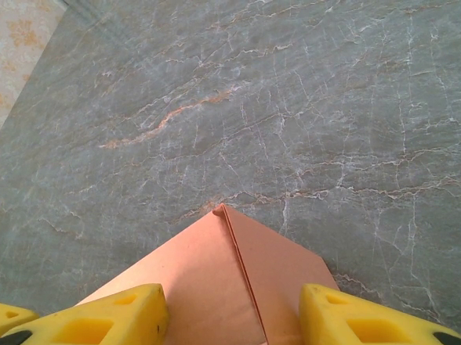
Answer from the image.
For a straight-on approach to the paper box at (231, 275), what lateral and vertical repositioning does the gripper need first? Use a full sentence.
The sideways and vertical offset from the gripper's axis to the paper box is 0.000 m to the left and 0.008 m up.
